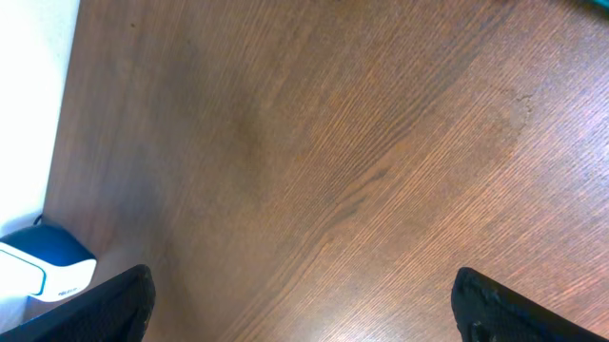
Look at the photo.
### i need the depth for point 533,109
[A] 11.2 cm
[B] 24.0 cm
B

### Pick the farther one: point 468,91 or point 276,248.
[A] point 468,91
[B] point 276,248
B

### Tell me which of point 315,164 and point 158,89 sits nearer to the lens.
[A] point 158,89
[B] point 315,164
B

### Depth to point 361,205, please.
[A] 20.0 cm
[B] 31.4 cm
[C] 49.3 cm
[D] 77.4 cm
B

### Report the depth value at point 177,205.
[A] 41.1 cm
[B] 68.3 cm
A

### Can you measure point 276,248 to point 468,91?
[A] 17.6 cm
[B] 12.0 cm
[C] 37.5 cm
[D] 25.7 cm
D

### Estimate the real-world distance between point 177,205 and point 158,89.
[A] 27.1 cm
[B] 88.1 cm
[C] 48.9 cm
[D] 15.0 cm
D

